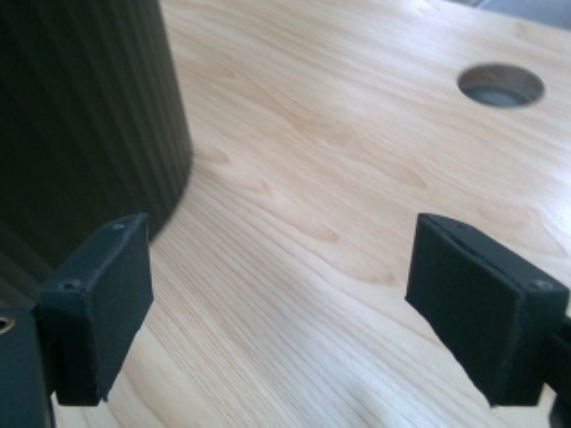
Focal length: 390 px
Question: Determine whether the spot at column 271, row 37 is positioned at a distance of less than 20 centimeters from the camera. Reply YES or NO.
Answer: NO

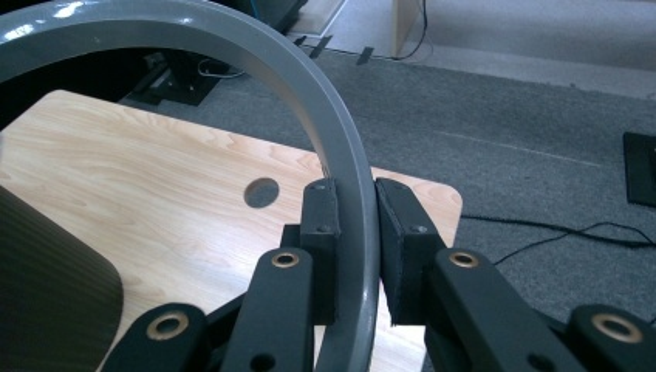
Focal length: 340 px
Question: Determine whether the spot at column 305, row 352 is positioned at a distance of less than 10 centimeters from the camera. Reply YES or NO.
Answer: YES

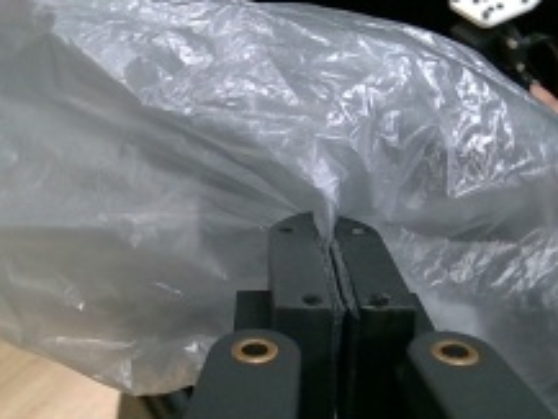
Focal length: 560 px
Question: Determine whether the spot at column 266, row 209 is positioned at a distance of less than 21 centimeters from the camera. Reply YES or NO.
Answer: YES

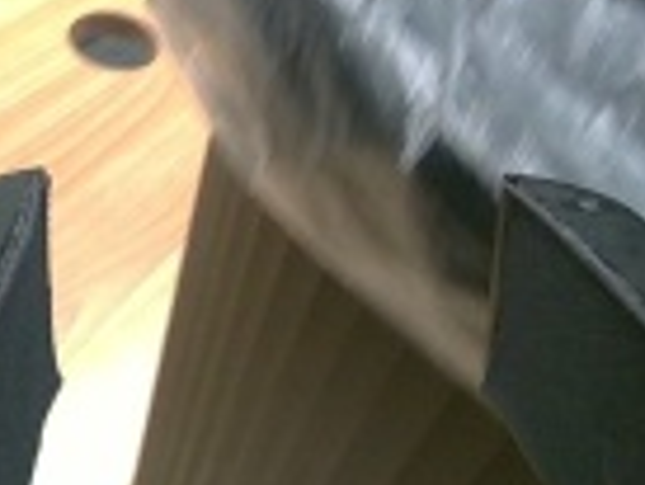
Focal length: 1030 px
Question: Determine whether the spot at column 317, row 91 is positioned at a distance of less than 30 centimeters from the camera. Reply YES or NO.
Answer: YES

